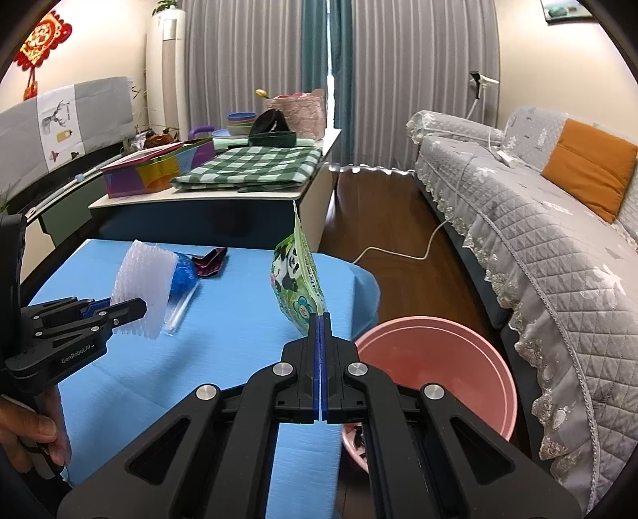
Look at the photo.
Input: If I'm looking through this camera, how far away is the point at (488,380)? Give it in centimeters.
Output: 26 centimeters.
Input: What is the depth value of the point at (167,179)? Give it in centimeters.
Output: 42 centimeters.
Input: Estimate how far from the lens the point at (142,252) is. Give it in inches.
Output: 7 inches.
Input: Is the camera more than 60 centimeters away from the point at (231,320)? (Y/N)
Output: N.
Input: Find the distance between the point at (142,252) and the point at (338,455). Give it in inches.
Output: 10 inches.
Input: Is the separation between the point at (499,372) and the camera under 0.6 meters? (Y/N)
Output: Y.
